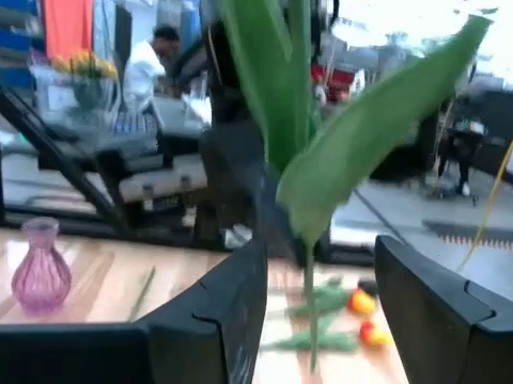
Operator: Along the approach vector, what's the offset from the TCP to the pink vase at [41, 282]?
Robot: 9.7 inches
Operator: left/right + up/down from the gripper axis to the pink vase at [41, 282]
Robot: 12.0 inches to the left / 7.3 inches down
